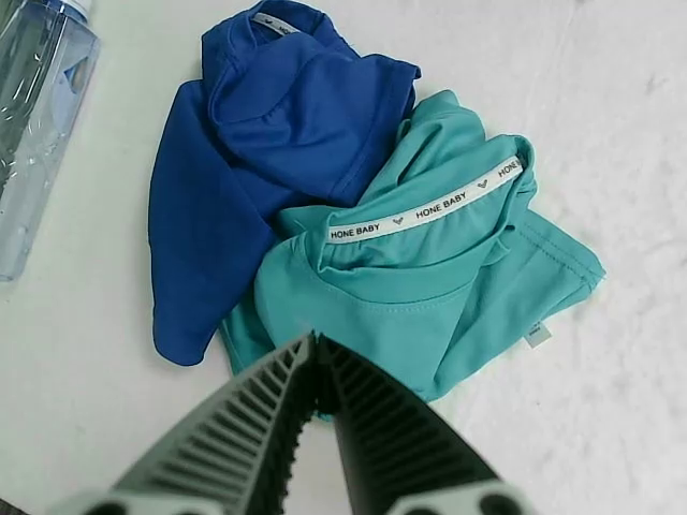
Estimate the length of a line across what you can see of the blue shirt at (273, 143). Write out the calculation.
Real size ≈ 24.2 cm
Edge pixels: (171, 359), (331, 22)
Size in the image = √((331 - 171)² + (359 - 22)²) = 373 px
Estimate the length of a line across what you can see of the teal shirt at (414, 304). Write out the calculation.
Real size ≈ 12.1 cm
Edge pixels: (349, 208), (464, 378)
Size in the image = √((464 - 349)² + (378 - 208)²) = 205 px
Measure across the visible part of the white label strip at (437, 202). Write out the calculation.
Real size ≈ 11.0 cm
Edge pixels: (331, 243), (522, 170)
Size in the image = √((522 - 331)² + (243 - 170)²) = 204 px
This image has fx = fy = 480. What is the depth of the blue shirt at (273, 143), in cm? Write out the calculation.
Depth = focal length × real size / size in the image = 480 × 24.2 / 373 = 31.1 cm
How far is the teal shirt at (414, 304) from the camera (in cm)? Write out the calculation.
Depth = focal length × real size / size in the image = 480 × 12.1 / 205 = 28.3 cm
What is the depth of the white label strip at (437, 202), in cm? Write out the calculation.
Depth = focal length × real size / size in the image = 480 × 11.0 / 204 = 25.9 cm
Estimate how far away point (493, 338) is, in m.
0.280
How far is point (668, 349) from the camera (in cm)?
26.8
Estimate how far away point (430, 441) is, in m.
0.092
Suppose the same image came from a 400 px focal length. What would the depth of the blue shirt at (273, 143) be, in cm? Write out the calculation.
Depth = focal length × real size / size in the image = 400 × 24.2 / 373 = 26.0 cm
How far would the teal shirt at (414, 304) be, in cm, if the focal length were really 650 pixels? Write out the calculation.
Depth = focal length × real size / size in the image = 650 × 12.1 / 205 = 38.4 cm
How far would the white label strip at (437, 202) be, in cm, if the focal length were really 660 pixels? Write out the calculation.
Depth = focal length × real size / size in the image = 660 × 11.0 / 204 = 35.6 cm
